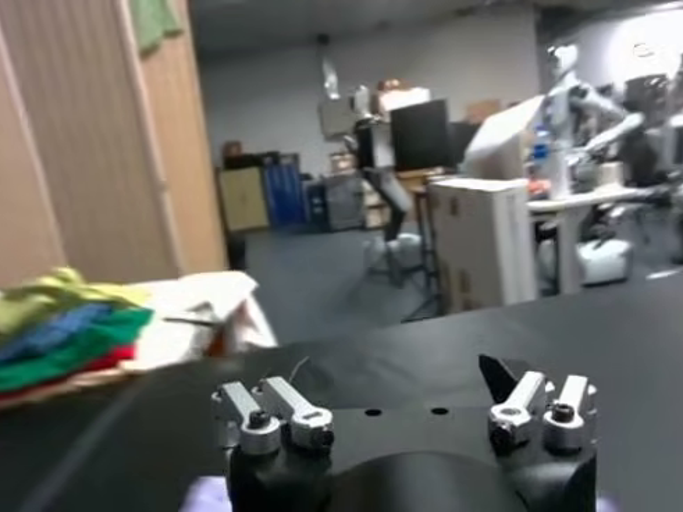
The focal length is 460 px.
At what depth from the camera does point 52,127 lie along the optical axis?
201.7 centimetres

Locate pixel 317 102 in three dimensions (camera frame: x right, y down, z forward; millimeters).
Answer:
(-337, -2283, 6843)

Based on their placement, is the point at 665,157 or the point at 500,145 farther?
the point at 500,145

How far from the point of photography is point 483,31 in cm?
642.4

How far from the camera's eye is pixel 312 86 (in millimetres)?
6805

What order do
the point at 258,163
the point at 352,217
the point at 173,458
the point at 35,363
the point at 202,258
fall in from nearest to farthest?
the point at 173,458
the point at 35,363
the point at 202,258
the point at 352,217
the point at 258,163

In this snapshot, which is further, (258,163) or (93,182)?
(258,163)

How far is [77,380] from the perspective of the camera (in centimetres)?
64.9

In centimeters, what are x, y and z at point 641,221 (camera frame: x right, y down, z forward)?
(276.6, -31.4, 396.7)

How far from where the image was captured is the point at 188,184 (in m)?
2.336

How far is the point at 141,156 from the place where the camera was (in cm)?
203.5

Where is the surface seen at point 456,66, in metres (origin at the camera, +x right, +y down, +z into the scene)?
(1.698, -2.778, 6.559)

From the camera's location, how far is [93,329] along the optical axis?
0.663 metres

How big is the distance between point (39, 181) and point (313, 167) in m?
5.194

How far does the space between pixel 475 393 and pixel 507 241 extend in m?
0.993

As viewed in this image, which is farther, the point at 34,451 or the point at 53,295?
the point at 53,295

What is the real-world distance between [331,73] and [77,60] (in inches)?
205.27

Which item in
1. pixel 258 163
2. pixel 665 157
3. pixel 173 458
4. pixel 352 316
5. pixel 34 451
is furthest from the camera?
pixel 258 163

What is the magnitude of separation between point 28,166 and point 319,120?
17.205 feet

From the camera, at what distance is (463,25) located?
642.7 centimetres

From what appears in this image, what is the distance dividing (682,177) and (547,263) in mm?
1387

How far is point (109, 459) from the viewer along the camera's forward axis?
467mm

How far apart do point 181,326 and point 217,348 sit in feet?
1.386
